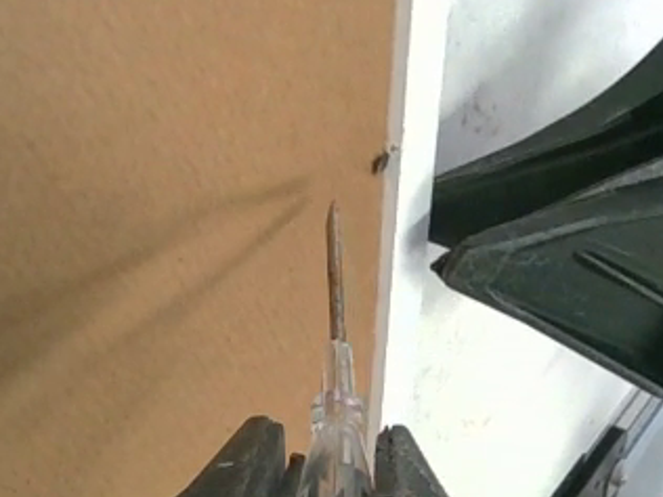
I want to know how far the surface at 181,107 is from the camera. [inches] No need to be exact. I'd say 7 in.
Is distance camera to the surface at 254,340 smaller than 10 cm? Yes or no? No.
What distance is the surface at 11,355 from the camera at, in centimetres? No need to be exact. The surface at 11,355 sits about 16 cm away.
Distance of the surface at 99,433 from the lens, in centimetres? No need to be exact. 18 cm or so.
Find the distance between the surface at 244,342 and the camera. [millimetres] I'd say 210 mm.
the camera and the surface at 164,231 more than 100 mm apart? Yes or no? Yes.
